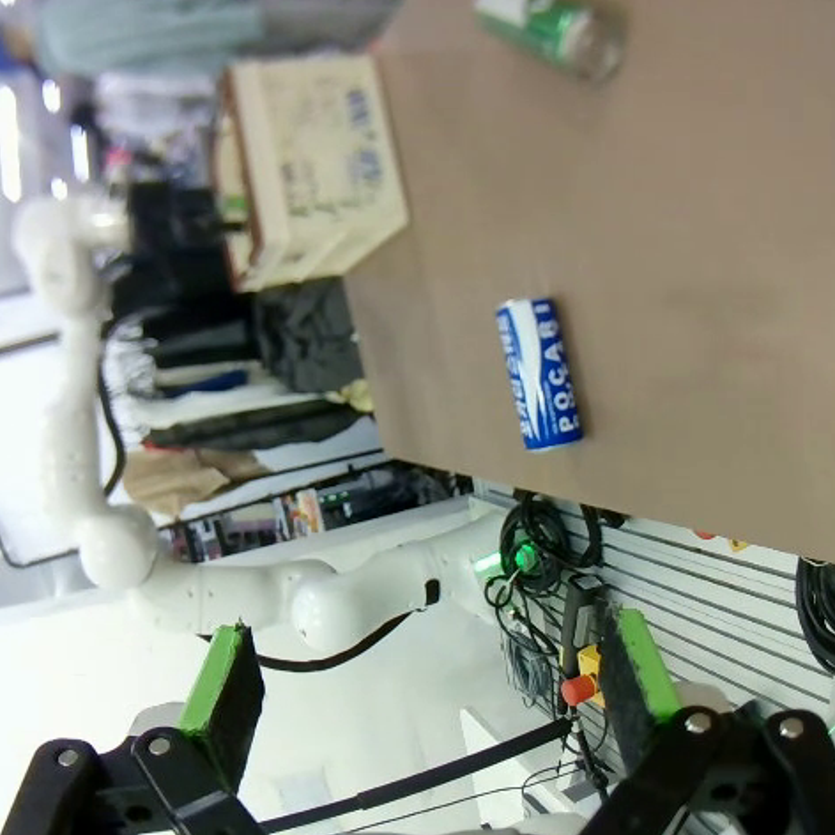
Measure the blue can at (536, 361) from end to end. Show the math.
Real size ≈ 13.1 cm
Edges: (523, 300), (555, 449)
Size in pixels = √((555 - 523)² + (449 - 300)²) = 152 px
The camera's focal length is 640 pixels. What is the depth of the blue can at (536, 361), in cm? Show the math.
Distance = focal length × real size / size in pixels = 640 × 13.1 / 152 = 55.2 cm
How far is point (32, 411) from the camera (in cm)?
198.6
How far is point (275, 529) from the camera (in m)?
2.557
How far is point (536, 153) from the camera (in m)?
0.523
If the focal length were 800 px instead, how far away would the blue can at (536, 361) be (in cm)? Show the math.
Distance = focal length × real size / size in pixels = 800 × 13.1 / 152 = 68.9 cm
